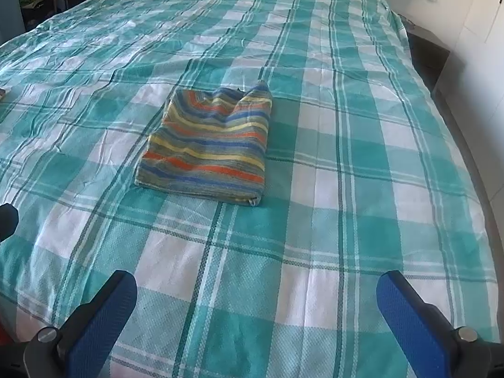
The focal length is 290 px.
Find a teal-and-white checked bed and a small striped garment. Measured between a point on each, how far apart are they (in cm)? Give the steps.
Teal-and-white checked bed: at (298, 267), depth: about 34.4 cm
Small striped garment: at (212, 146), depth: about 43.7 cm
Gap across the image: about 20.2 cm
Depth gap = 43.7 - 34.4 = 9.3 cm
Straight-line distance = sqrt(gap across the image^2 + depth gap^2) = sqrt(20.2^2 + 9.3^2) = 22.2 cm
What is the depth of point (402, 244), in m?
0.372
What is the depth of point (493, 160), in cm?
101.6
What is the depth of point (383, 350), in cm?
27.8
